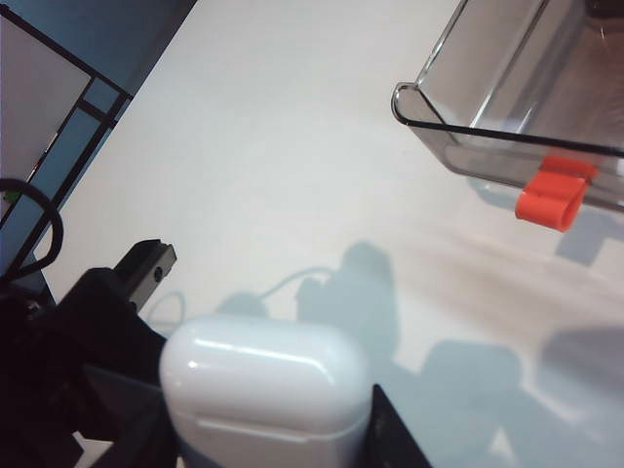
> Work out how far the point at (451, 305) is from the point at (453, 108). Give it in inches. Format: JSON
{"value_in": 4}
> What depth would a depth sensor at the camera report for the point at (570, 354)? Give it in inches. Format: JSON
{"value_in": 7}
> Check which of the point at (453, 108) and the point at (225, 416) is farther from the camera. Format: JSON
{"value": "point at (453, 108)"}
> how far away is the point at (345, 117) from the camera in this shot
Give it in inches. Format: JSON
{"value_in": 14}
